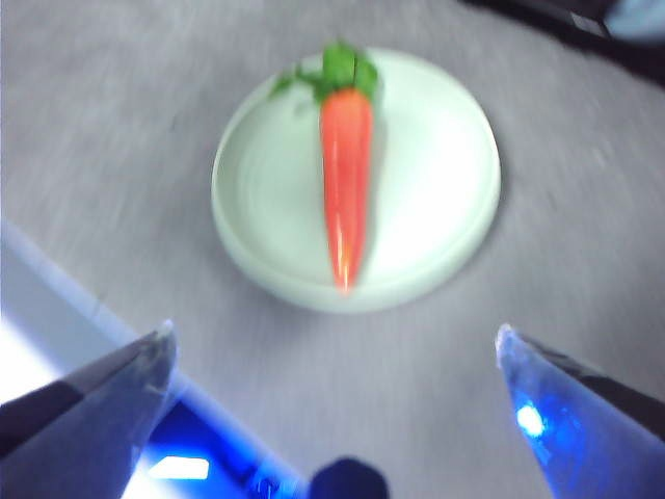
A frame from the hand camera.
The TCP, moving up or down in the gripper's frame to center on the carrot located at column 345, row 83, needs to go 0.060 metres up.
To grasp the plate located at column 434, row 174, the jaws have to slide right.
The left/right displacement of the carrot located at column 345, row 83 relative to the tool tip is 0.004 metres to the right.
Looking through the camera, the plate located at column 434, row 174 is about 0.337 metres away.
